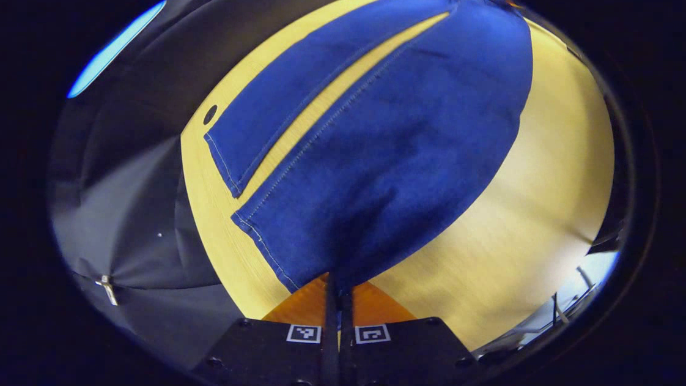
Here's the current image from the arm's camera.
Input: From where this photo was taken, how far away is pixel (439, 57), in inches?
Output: 5.1 in.
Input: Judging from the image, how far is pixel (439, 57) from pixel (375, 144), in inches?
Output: 5.0 in.
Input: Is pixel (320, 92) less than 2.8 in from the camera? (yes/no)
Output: No.
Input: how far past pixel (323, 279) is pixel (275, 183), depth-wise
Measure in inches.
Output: 2.2 in.
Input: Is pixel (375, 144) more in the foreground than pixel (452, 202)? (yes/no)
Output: No.
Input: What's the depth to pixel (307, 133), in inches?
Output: 6.8 in.
